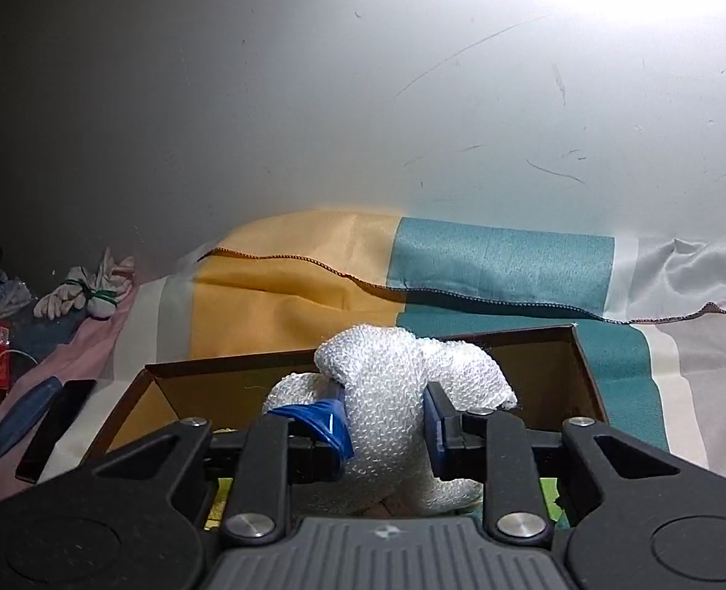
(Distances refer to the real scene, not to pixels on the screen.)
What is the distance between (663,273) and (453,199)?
250mm

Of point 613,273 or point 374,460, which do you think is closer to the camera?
point 374,460

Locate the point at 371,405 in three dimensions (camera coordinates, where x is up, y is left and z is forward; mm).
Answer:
(-32, -2, 131)

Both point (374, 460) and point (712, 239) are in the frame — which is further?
point (712, 239)

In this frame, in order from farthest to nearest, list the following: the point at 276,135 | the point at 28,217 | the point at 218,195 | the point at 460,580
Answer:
the point at 28,217, the point at 218,195, the point at 276,135, the point at 460,580

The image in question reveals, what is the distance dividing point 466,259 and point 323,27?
0.295m

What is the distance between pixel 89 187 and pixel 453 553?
81.4 cm

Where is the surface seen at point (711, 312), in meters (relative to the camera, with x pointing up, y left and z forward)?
(-0.021, -0.352, 0.374)

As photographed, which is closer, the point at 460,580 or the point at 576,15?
the point at 460,580

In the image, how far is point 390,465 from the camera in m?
0.132

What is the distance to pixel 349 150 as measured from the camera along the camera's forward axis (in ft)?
1.669

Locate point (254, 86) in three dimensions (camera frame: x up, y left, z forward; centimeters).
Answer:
(24.5, 13.0, 50.0)

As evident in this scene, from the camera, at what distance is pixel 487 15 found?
15.06 inches

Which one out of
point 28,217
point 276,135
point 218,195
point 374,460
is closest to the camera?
point 374,460

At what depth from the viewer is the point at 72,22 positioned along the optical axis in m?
0.517

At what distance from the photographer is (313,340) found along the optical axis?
481 mm

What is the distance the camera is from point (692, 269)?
0.404m

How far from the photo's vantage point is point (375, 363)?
138 mm

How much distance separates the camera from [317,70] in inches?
18.43

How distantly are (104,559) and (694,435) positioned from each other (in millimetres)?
374

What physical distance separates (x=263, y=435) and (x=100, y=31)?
693 millimetres

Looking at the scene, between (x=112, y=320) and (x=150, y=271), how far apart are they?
0.107 metres

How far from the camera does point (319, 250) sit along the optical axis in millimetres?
516
